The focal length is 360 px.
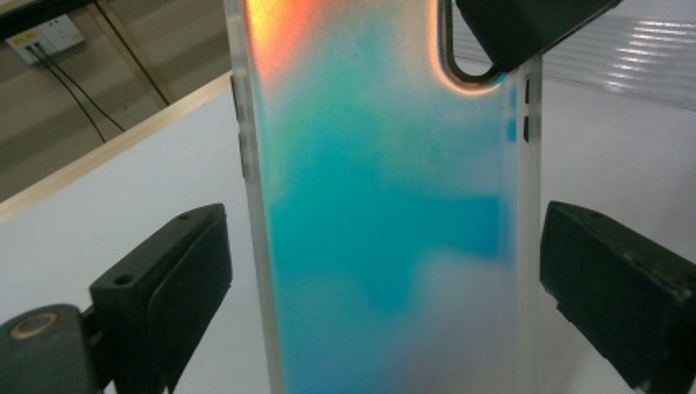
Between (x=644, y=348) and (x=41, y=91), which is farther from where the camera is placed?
(x=41, y=91)

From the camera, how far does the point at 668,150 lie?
0.606 ft

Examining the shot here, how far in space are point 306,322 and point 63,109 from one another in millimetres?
1436

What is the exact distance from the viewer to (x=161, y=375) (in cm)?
6.3

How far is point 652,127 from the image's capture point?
19.7 centimetres

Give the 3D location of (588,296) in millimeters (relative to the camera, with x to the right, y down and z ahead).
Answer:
(50, 21, 74)

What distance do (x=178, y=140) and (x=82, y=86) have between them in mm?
1152

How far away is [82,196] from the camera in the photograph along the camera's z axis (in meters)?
0.298

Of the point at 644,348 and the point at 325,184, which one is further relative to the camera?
the point at 325,184

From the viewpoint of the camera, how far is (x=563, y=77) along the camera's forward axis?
0.793ft

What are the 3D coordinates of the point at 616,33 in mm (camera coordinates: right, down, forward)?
(195, -119, 257)

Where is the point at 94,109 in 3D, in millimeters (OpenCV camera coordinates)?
(-867, -301, 1204)

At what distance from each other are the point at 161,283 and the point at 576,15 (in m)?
0.099

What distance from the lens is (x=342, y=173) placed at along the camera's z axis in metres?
0.096

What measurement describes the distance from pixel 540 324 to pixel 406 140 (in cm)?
10.2

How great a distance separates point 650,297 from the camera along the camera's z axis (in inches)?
2.33

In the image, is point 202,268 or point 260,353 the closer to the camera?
point 202,268

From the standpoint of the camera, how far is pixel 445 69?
3.55 inches

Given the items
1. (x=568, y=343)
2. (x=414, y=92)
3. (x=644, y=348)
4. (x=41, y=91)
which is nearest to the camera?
(x=644, y=348)

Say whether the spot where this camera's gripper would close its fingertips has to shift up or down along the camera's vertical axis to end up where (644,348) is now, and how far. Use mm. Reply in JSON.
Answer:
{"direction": "down", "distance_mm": 19}

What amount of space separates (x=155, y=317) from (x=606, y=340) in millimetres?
85

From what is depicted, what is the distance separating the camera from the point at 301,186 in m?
0.094

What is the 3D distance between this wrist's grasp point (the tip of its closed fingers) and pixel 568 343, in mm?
92

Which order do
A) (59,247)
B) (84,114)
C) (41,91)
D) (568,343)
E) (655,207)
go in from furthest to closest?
1. (84,114)
2. (41,91)
3. (59,247)
4. (655,207)
5. (568,343)

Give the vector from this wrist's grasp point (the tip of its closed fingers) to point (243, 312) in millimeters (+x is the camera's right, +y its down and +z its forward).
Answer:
(-63, 52, 69)

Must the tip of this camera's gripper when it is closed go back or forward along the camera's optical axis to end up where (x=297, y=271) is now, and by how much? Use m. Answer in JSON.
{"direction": "back", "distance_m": 0.023}

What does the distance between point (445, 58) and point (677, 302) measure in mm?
68
